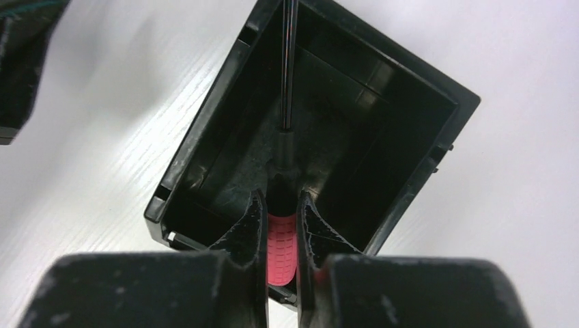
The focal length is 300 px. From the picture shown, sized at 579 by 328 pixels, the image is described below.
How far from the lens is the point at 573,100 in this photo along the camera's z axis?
230 mm

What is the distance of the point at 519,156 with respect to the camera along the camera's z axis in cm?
23.6

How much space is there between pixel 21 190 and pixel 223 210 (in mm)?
156

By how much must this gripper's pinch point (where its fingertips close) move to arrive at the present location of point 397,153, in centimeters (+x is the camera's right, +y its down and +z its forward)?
(7.2, -2.4, 3.9)

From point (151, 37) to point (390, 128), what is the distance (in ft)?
0.61

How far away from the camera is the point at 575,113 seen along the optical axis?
23.1 centimetres

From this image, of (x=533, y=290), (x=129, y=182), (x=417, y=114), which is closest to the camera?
(x=417, y=114)

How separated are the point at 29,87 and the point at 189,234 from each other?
0.12 m

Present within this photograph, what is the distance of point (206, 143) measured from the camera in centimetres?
16.3

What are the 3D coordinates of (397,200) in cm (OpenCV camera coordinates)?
(6.0, 1.9, 16.1)

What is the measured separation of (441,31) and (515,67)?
0.214 feet

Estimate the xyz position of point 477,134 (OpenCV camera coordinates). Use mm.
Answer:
(150, -24, 232)

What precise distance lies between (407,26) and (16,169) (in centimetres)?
31.3

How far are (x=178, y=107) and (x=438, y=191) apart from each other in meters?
0.21

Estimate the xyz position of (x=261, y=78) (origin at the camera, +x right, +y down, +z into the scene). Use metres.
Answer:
(-0.019, -0.062, 0.212)

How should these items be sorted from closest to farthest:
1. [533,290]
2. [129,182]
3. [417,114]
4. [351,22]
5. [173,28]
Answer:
[351,22] → [417,114] → [173,28] → [129,182] → [533,290]

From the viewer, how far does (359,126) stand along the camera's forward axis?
226 mm

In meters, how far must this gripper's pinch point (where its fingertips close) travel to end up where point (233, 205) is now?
0.10

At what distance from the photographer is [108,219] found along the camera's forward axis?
234mm

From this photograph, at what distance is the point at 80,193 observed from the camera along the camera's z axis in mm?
229

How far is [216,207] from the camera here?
23.8cm

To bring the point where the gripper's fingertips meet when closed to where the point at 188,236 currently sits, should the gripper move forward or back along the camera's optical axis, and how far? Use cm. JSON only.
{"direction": "forward", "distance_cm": 4.4}

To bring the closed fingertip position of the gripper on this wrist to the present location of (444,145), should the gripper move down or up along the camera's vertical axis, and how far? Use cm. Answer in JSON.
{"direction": "up", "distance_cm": 2.7}

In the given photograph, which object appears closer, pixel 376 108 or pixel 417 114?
pixel 417 114

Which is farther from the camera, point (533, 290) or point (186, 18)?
point (533, 290)

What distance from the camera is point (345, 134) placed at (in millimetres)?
227

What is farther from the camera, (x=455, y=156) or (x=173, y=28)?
(x=455, y=156)
